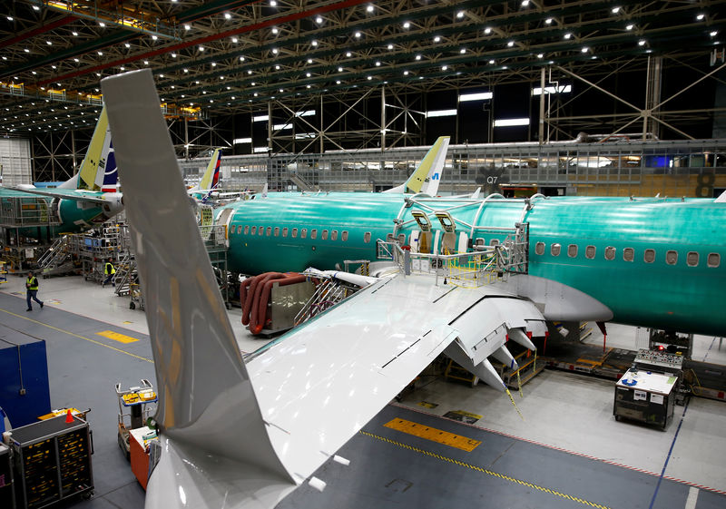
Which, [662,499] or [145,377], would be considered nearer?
[662,499]

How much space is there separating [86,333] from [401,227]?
42.7 feet

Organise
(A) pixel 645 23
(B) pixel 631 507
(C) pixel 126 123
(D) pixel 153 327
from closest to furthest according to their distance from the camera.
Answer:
1. (C) pixel 126 123
2. (D) pixel 153 327
3. (B) pixel 631 507
4. (A) pixel 645 23

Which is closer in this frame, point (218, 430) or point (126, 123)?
point (126, 123)

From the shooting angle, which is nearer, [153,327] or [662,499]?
[153,327]

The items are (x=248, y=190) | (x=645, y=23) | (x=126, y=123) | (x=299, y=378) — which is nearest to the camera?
(x=126, y=123)

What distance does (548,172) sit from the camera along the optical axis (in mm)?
39844

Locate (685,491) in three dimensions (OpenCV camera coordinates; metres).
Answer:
(6.09, 4.47, 9.86)

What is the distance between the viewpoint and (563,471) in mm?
10531

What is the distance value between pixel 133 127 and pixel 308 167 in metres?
50.9

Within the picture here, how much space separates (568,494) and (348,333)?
200 inches

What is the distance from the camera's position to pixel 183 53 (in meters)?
40.9

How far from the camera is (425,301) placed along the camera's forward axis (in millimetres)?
12648

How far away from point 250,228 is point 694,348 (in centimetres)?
1850

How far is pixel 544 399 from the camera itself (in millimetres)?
14211

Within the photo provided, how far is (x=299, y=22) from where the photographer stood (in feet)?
103

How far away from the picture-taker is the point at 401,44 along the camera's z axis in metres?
36.0

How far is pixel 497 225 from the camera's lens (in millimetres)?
17109

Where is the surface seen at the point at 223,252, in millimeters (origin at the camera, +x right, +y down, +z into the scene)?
(-6631, -86, 24859)

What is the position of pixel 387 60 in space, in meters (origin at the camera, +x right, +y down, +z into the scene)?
(1.67, -13.49, 36.28)

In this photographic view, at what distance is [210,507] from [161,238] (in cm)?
239

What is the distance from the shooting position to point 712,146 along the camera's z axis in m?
33.7

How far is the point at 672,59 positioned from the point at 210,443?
44881 millimetres
